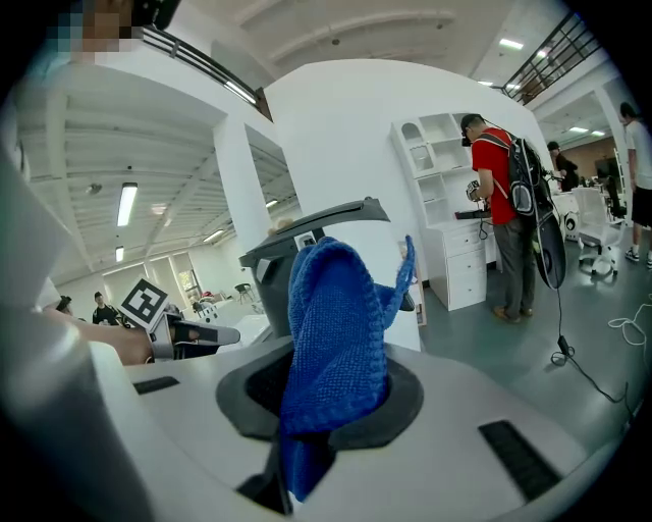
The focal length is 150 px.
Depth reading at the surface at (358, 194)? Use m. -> 1.73
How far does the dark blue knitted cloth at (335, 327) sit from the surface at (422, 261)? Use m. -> 2.01
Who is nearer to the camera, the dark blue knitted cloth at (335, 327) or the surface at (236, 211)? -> dark blue knitted cloth at (335, 327)
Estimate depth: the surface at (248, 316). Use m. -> 1.34
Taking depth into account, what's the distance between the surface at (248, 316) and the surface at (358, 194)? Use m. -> 1.79
